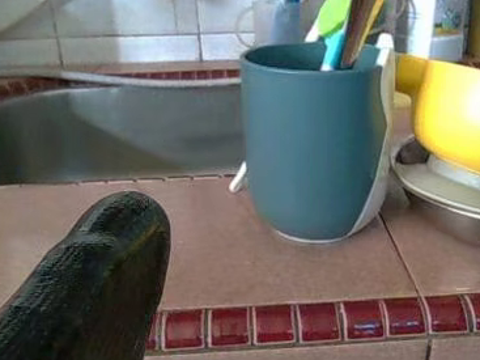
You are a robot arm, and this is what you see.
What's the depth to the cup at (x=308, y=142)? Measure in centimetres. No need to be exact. About 26 centimetres.
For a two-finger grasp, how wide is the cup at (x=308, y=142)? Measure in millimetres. About 78 millimetres.
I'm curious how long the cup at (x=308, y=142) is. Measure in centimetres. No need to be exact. About 12 centimetres.
